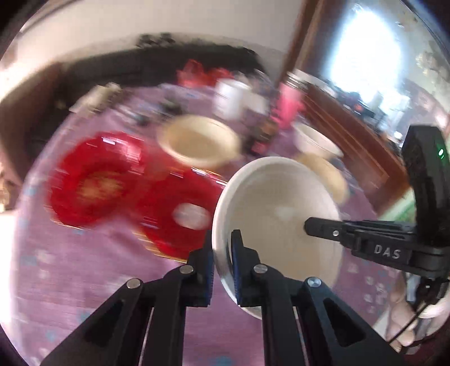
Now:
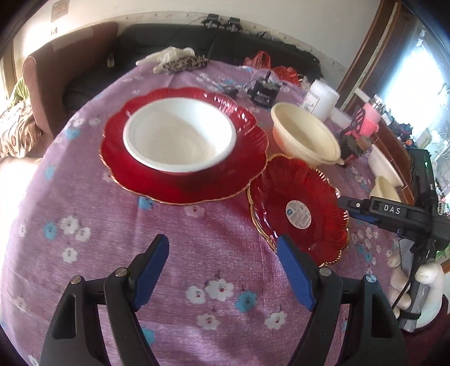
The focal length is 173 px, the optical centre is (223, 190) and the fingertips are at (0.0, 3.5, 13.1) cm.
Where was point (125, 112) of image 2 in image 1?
[57, 168]
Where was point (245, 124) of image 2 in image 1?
[135, 155]
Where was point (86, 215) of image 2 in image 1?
[50, 247]
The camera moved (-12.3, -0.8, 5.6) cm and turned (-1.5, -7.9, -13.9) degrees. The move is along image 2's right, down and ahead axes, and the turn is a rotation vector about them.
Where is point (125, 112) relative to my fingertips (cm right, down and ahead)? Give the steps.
In image 1: (57, 168)
Lens distortion: too large to triangulate
Depth by eye ≈ 18.7 cm
Right of the camera ≈ -13.1 cm
Down from the camera ≈ -10.4 cm
From the fingertips = (right, down, depth) - fingertips = (-13.1, -10.4, 18.7) - (0.0, 3.5, 13.1) = (-13.1, -13.9, 5.6) cm
Between the fingers? no
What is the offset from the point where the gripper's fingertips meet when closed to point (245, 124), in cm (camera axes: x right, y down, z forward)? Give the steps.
In image 1: (135, 155)
Lens distortion: too large to triangulate
Depth by eye ≈ 23.0 cm
Right of the camera ≈ 3.1 cm
Down from the camera ≈ -9.2 cm
From the fingertips = (right, down, depth) - fingertips = (3.1, -9.2, 23.0) - (0.0, 3.5, 13.1) = (3.1, -12.7, 9.9) cm
Between the fingers? no
